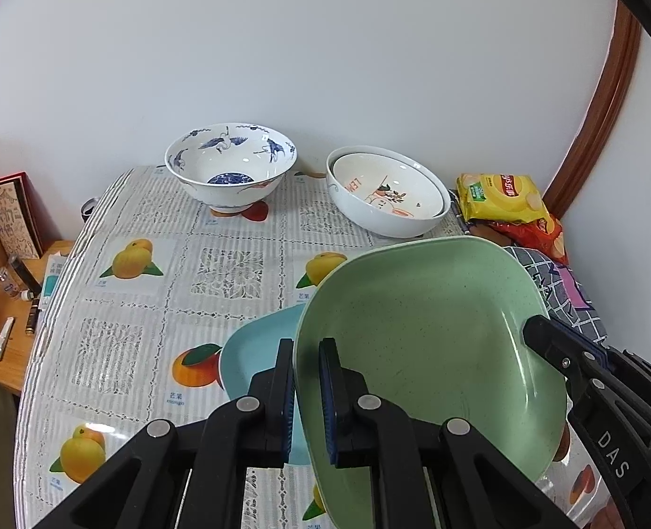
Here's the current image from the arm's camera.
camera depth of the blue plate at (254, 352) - 0.247 meters
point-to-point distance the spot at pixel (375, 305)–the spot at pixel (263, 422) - 0.086 meters
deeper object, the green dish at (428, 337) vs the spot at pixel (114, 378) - The spot at pixel (114, 378)
